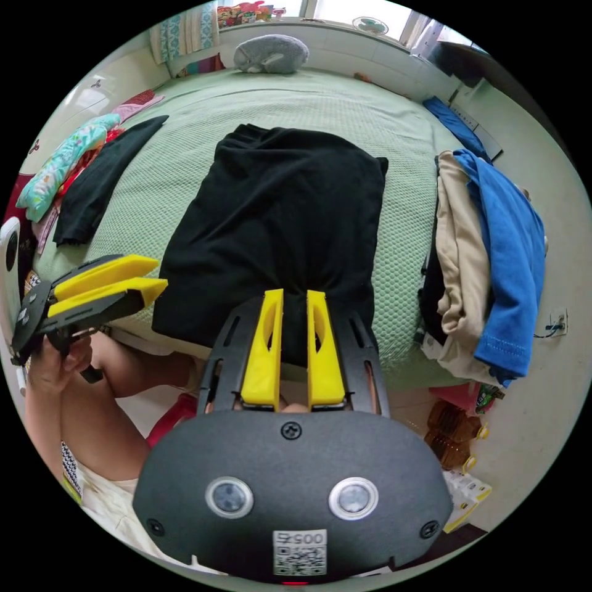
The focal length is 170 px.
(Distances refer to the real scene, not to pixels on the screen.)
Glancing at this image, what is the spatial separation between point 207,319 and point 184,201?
7.38 inches

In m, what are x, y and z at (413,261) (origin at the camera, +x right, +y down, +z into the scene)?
(0.153, -0.050, 0.194)

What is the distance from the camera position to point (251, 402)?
2.33 inches

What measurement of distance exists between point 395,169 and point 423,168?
0.09 metres

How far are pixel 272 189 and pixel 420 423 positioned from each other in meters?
1.13

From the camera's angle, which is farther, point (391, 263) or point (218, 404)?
point (391, 263)

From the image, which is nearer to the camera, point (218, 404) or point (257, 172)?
point (218, 404)

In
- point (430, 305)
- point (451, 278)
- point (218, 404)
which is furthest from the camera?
point (430, 305)

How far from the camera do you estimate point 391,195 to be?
0.685ft

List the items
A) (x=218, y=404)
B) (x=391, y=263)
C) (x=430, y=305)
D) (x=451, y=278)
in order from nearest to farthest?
(x=218, y=404) < (x=451, y=278) < (x=430, y=305) < (x=391, y=263)

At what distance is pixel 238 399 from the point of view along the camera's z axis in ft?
0.20

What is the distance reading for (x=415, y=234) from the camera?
0.20 m

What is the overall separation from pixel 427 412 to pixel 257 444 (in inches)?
42.02

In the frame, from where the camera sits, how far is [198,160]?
8.32 inches

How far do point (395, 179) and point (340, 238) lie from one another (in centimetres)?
18.5

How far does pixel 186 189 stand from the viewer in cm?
20.4

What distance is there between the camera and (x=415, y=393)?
651 millimetres

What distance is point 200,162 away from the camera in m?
0.21

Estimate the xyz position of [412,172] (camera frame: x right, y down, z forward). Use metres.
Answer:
(0.215, -0.236, 0.227)

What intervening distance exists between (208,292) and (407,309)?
0.23 metres

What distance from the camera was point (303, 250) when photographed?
16.9cm

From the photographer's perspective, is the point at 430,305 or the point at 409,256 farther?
the point at 409,256

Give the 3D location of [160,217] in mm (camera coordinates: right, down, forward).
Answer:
(-202, -120, 190)
